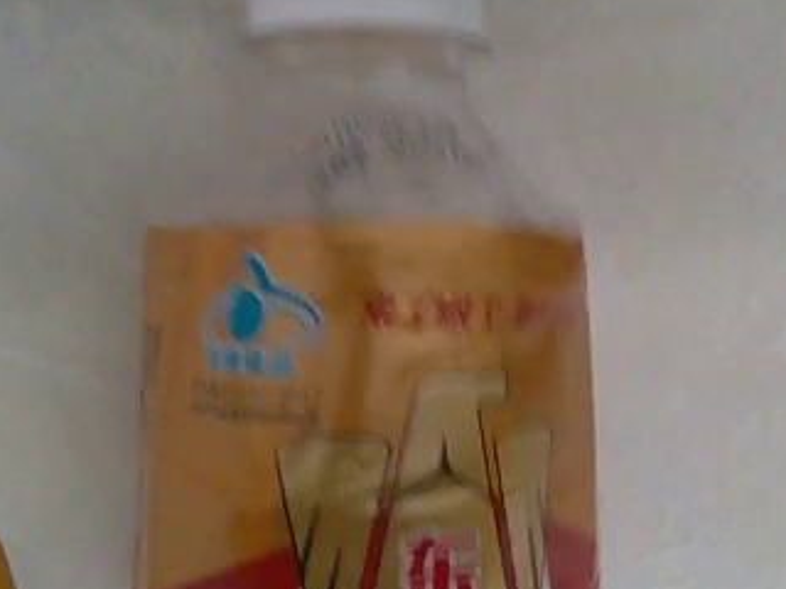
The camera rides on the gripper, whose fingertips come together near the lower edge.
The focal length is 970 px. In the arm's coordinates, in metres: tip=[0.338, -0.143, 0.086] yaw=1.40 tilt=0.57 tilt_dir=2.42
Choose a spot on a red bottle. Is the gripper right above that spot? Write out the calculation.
Red bottle: pixel (367, 531)
Where the gripper would land: (457, 542)
Error right in the image ≈ -0.011 m
Error up in the image ≈ 0.002 m
Image right, in the arm's axes = (cos(yaw), sin(yaw)) = (cos(1.40), sin(1.40)) = (0.170, 0.985)
Image up, in the arm's axes = (-sin(yaw), cos(yaw)) = (-0.985, 0.170)
Move = error right × image right + error up × image up = -0.011 × (0.170, 0.985) + 0.002 × (-0.985, 0.170) = (-0.004, -0.010) m
New position = tip + move = (0.338, -0.143) + (-0.004, -0.010) = (0.334, -0.153) m
Length of the move = √((-0.004)² + (-0.010)²) = 0.011 m
Lined up (within 0.02 m)? 0.011 < 0.02, so yes
